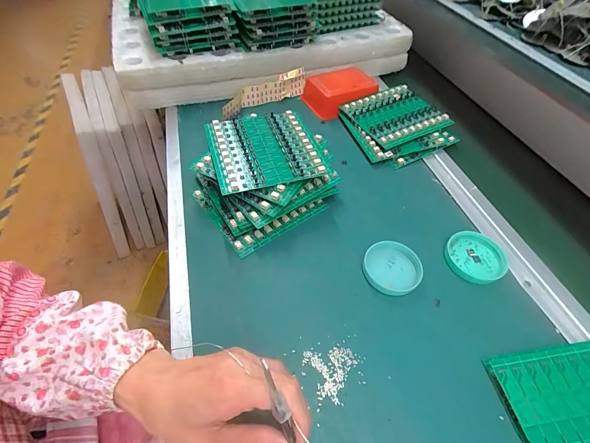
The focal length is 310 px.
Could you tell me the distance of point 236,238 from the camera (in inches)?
14.61

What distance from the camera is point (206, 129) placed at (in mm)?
410

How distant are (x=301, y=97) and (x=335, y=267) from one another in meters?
0.37

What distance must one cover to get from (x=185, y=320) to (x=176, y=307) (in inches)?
0.66

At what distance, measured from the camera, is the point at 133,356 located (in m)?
0.25

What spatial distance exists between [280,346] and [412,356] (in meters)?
0.13

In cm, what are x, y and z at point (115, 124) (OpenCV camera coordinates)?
(-49.4, -26.6, 83.9)

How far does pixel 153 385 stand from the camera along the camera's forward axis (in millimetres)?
226

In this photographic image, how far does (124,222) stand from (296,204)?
3.134ft

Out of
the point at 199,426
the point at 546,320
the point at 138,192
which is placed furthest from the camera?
the point at 138,192

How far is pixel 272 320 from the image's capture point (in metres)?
0.31

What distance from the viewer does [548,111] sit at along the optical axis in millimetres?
519

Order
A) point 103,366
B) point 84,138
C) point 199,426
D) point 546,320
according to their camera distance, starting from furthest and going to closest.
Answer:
point 84,138, point 546,320, point 103,366, point 199,426

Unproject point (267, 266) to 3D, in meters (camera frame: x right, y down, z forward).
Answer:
(-0.032, 0.052, 0.351)

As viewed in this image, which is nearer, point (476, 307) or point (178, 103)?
point (476, 307)

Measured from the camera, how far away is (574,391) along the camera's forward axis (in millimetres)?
268

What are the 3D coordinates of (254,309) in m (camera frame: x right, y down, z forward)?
(-0.042, 0.089, 0.310)

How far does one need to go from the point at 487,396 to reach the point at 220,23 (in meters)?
0.62

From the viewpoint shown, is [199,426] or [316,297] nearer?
[199,426]

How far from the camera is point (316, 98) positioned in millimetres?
547

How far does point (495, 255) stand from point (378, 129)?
24.7cm

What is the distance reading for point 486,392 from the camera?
28.1 centimetres

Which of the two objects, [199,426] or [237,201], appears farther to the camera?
[237,201]
